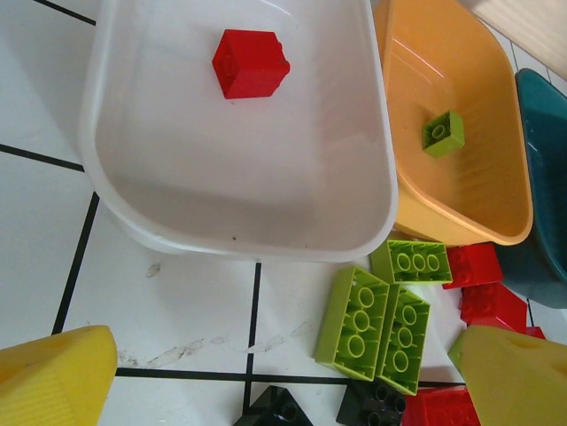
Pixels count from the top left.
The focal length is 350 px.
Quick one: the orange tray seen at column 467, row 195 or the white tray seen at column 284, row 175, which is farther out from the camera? The orange tray
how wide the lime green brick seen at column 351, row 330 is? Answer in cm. About 3.7 centimeters
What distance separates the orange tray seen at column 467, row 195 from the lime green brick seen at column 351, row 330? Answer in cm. About 19.6 centimeters
